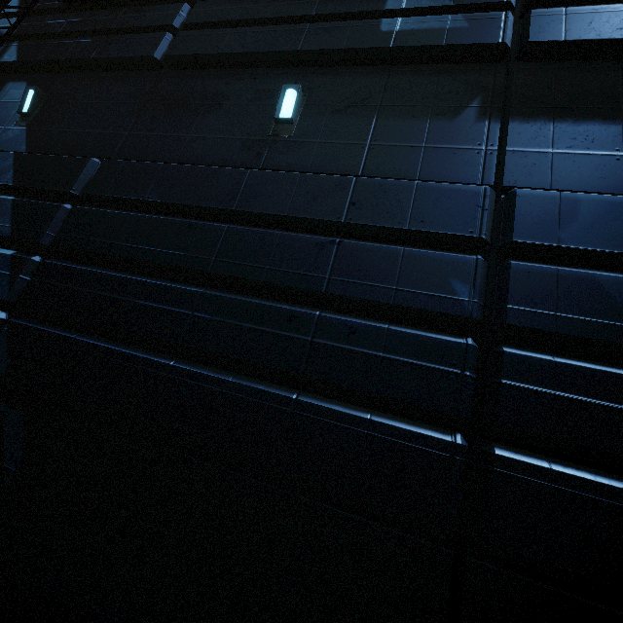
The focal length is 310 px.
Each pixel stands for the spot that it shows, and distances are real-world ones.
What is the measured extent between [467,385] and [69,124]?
318 inches

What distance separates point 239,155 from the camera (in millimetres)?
4816

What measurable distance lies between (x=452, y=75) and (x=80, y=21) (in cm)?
814

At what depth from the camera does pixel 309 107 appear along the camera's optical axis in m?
4.90

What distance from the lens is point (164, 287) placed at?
3.93 metres

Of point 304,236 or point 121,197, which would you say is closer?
point 304,236

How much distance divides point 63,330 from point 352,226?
3.95 meters

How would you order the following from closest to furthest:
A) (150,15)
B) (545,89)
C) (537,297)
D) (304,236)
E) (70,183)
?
(537,297) < (304,236) < (545,89) < (70,183) < (150,15)

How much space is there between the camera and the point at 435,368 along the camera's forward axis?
2996mm

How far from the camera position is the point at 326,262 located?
363cm

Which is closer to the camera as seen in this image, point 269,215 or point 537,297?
point 537,297

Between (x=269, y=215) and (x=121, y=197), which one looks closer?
(x=269, y=215)

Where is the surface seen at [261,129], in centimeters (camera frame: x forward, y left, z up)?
(493, 79, 287)

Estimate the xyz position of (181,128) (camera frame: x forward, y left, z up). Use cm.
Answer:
(531, 222, 313)

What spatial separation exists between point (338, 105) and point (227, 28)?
2974mm

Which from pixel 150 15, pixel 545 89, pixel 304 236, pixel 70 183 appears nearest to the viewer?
pixel 304 236

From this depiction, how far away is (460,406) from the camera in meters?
2.84

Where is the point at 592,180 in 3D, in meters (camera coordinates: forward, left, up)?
(3.60, -3.24, 1.51)

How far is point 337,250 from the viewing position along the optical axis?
144 inches

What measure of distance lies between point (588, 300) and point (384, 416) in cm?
222

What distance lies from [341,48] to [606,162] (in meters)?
4.05

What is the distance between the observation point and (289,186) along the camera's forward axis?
413 cm

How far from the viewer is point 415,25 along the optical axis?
4.79 m
